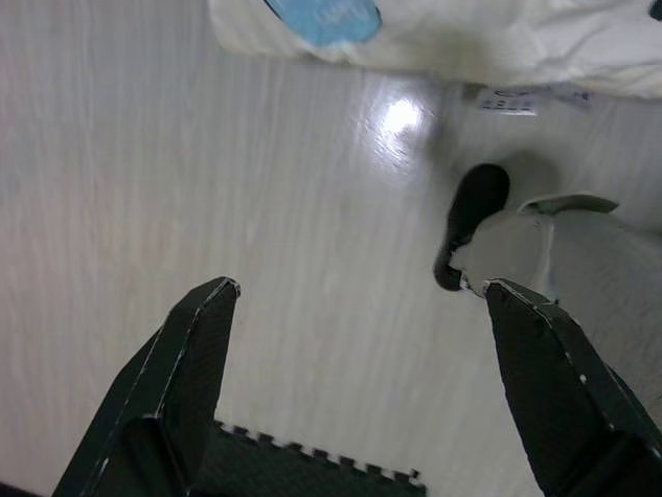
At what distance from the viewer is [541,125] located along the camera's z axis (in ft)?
1.845

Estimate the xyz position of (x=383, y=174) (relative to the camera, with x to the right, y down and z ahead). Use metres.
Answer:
(0.077, -0.110, 0.631)

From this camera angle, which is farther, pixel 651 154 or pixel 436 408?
pixel 436 408

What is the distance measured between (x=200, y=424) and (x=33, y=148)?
87.6cm

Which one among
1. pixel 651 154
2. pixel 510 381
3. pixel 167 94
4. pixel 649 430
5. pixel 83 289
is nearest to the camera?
pixel 649 430

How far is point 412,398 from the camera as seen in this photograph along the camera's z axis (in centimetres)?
72.9

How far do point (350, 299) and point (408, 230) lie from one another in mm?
150

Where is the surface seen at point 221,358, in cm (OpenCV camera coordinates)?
(-2.5, 2.5, 9.7)

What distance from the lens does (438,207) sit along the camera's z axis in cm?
62.6

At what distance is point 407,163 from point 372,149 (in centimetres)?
5.4

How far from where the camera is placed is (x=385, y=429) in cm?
75.8

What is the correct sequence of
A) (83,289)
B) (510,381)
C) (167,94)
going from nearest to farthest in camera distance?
(510,381), (167,94), (83,289)

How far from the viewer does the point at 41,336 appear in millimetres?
876

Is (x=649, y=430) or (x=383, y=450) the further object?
(x=383, y=450)

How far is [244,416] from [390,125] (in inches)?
23.33

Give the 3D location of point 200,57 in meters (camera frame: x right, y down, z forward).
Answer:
(-0.196, -0.287, 0.640)

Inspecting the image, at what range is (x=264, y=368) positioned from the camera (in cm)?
77.6

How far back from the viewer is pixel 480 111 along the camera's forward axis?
0.576 metres

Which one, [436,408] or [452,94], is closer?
[452,94]

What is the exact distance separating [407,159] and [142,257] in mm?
493

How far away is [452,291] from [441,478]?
0.359 meters

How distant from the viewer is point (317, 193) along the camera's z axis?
2.170 feet

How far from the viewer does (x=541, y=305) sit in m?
0.091
